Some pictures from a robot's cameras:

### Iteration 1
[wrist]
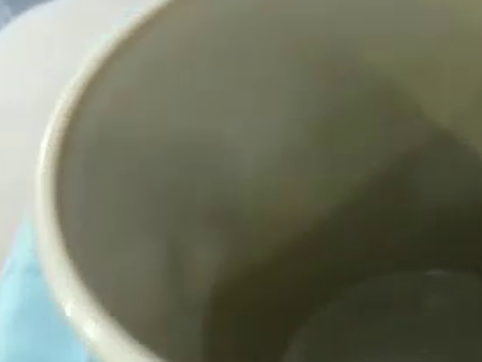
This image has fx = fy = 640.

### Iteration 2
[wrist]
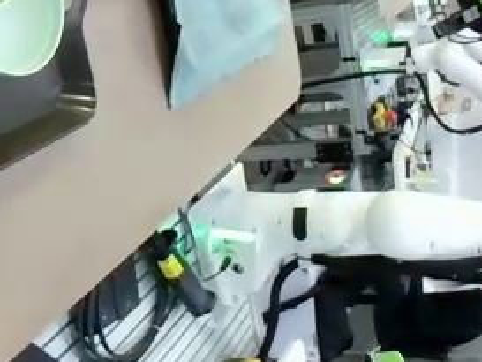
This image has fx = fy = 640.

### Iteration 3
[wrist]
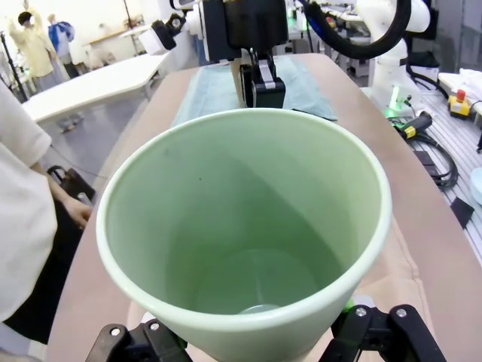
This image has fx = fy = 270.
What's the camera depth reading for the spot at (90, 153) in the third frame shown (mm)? 2646
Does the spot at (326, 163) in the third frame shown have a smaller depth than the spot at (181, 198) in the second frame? Yes
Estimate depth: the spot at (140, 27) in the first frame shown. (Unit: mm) 100
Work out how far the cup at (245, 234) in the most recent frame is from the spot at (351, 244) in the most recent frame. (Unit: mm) 65
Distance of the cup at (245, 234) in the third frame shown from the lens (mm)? 155
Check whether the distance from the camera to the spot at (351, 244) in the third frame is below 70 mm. No
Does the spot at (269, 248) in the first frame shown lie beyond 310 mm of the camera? No
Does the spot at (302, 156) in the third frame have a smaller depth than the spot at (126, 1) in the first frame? Yes
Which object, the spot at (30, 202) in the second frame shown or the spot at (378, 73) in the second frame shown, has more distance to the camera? spot at (378, 73) in the second frame shown
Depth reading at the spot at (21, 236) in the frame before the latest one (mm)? 512
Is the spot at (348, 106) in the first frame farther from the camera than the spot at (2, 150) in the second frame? No
